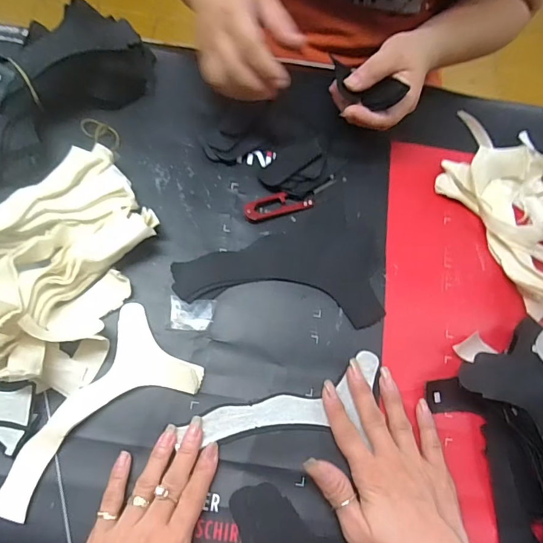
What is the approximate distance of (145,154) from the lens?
0.43 meters

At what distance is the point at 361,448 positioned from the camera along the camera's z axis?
33.4 cm

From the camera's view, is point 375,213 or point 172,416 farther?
point 375,213

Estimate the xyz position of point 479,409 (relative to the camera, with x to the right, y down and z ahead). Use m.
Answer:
(0.182, 0.121, 0.375)

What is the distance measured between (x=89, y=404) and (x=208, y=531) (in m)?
0.14

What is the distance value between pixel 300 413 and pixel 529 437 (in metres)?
0.18

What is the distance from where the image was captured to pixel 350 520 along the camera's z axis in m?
0.30

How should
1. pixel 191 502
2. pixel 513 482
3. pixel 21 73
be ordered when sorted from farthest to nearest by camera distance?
1. pixel 21 73
2. pixel 513 482
3. pixel 191 502

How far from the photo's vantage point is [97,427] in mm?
340

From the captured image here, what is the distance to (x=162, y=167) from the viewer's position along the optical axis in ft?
1.40

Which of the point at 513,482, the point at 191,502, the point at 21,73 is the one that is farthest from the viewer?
the point at 21,73

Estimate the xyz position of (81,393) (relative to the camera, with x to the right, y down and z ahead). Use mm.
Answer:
(-156, 101, 344)

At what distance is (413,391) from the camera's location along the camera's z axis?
0.37 m

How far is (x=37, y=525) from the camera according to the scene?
0.31 m

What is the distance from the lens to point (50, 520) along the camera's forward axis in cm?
31.1

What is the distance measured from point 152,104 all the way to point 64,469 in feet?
1.17

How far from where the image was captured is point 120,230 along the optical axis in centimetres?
37.2

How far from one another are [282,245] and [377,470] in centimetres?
21.0

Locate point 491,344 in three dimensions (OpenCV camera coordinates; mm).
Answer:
(202, 67, 397)

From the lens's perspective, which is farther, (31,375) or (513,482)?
(513,482)

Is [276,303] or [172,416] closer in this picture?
[172,416]

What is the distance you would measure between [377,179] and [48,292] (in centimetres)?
33.2

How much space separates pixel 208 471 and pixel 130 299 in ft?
0.53
